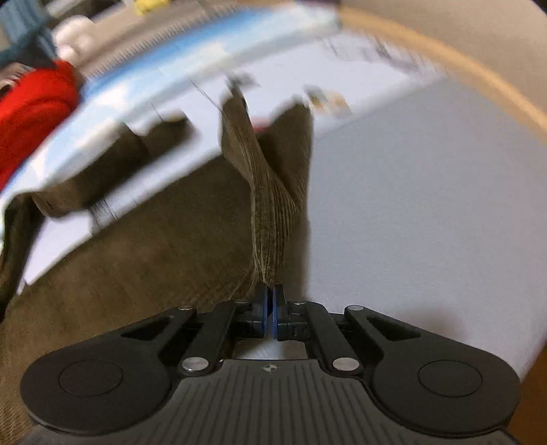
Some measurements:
far object pixel 207,120 vs pixel 383,176	pixel 207,120
pixel 402,128 camera range (inches)	11.3
point-to-point distance pixel 442,138–pixel 395,261 (inches)	7.9
farther object (pixel 442,138 | pixel 371,241)	pixel 442,138
pixel 395,261 camera distance (inches)	8.1
pixel 308,206 depth estimate (inches)	9.9
